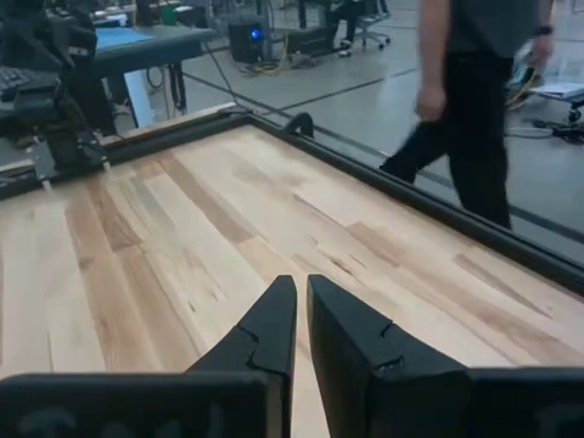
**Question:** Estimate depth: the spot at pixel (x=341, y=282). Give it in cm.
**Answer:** 42.1

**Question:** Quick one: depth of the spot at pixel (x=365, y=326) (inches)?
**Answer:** 3.0

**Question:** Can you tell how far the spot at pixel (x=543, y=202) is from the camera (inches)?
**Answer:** 83.1

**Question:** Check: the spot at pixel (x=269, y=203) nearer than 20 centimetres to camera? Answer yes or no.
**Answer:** no

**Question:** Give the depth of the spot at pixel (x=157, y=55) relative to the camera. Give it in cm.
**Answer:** 107.0

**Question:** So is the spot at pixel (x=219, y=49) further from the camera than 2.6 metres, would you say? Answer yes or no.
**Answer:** yes

